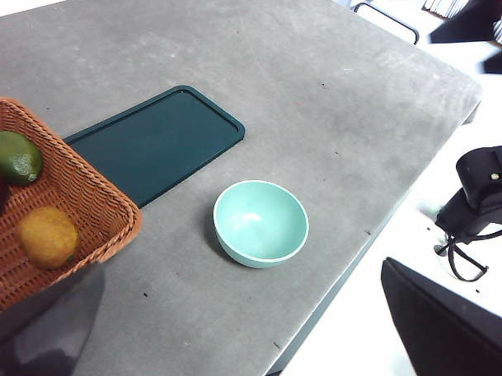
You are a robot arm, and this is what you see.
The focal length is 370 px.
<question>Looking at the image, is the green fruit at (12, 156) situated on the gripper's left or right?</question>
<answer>My answer: left.</answer>
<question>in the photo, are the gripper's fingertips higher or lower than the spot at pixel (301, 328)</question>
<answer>The gripper's fingertips are higher in the photo.</answer>
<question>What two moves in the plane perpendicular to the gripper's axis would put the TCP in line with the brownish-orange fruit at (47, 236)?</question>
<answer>You'd move 207 millimetres to the left and 123 millimetres down.</answer>
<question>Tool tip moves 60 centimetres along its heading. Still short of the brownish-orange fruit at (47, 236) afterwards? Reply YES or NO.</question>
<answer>NO.</answer>
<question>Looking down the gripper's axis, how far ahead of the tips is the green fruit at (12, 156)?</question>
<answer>322 millimetres forward.</answer>
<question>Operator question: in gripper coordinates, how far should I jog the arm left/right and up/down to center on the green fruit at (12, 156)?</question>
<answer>To center the green fruit at (12, 156) on the tool axis, the gripper moves 275 millimetres to the left and 59 millimetres down.</answer>
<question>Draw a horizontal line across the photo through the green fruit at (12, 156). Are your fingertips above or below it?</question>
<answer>The fingertips appear below the green fruit at (12, 156) in the photo.</answer>
